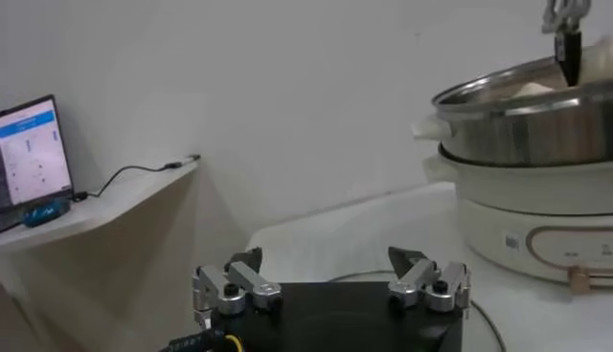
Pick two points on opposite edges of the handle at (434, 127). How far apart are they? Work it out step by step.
Real span ~ 4.5 cm
Opposite edges: (412, 133), (448, 124)
Span in the image = sqrt((448 - 412)**2 + (133 - 124)**2) = 37 px
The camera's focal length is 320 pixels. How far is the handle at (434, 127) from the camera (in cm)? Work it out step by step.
Depth = focal length * real span / span in the image = 320 * 4.5 / 37 = 38.9 cm
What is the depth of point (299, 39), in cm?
66.8
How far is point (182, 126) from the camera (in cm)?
74.4
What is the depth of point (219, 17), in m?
0.670
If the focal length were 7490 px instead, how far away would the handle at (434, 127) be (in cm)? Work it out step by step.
Depth = focal length * real span / span in the image = 7490 * 4.5 / 37 = 910.9 cm
